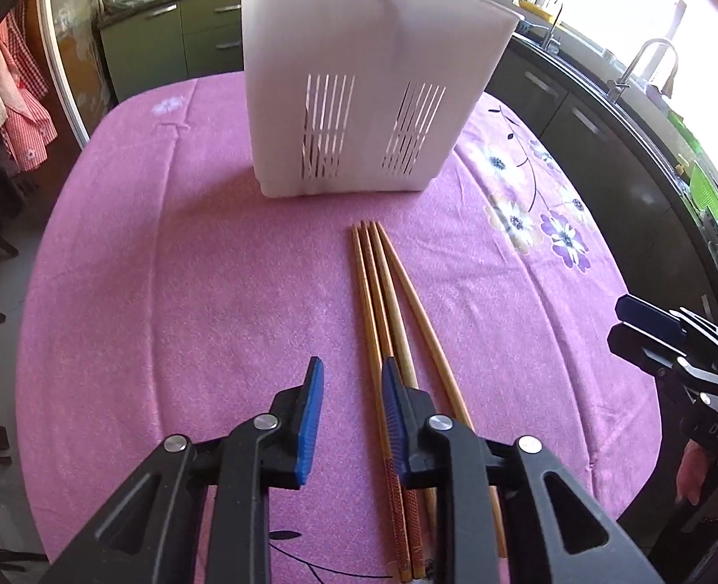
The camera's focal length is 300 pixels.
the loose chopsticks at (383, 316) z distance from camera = 17.0 cm
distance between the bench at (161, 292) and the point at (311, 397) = 12.7 cm
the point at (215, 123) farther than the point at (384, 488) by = 9.9 cm
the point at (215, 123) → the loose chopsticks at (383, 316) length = 24.1 cm
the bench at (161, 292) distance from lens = 15.3 cm
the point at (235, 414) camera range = 13.4 cm
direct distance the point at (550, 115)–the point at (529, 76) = 13.5 cm
